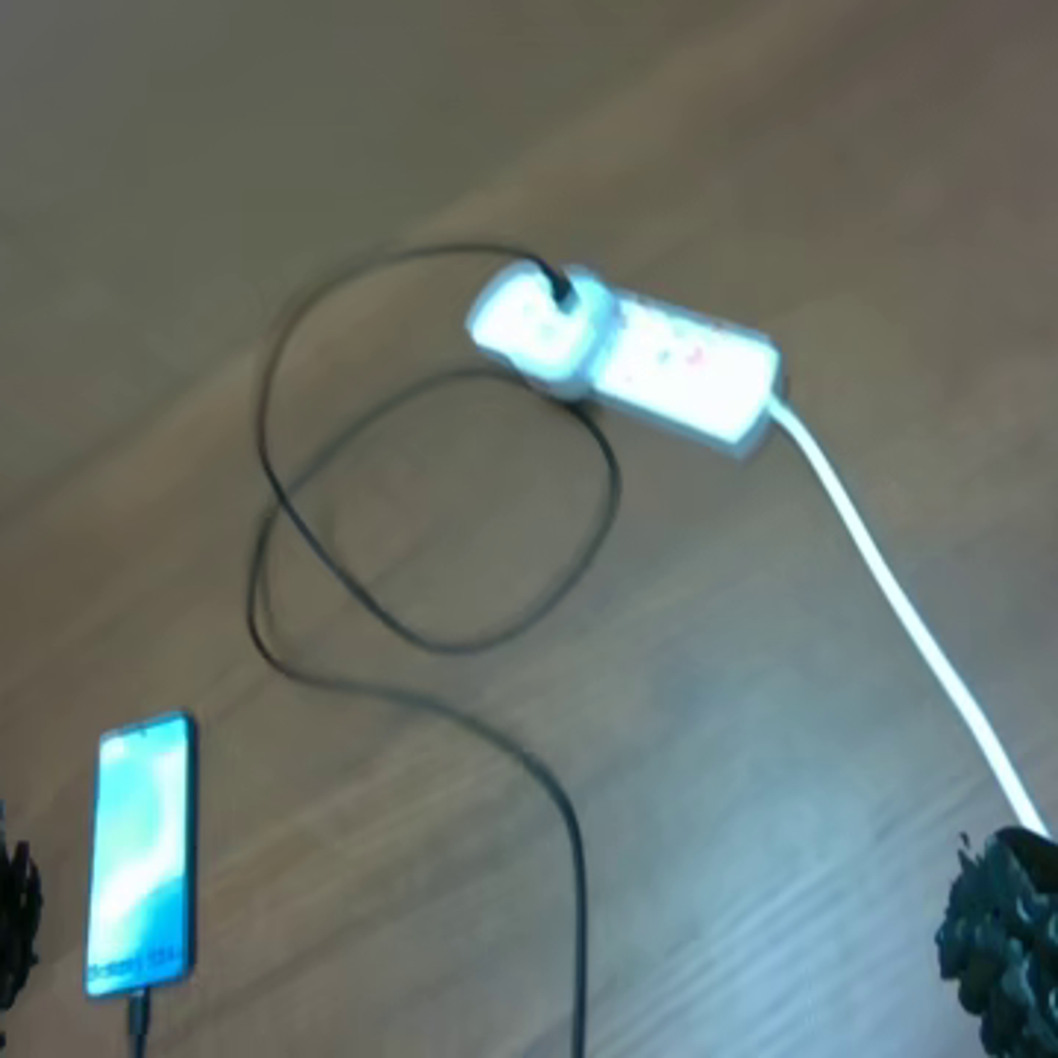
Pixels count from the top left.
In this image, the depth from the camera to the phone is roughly 56.0 cm.
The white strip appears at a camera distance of 52.8 cm.
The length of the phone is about 15.6 cm.
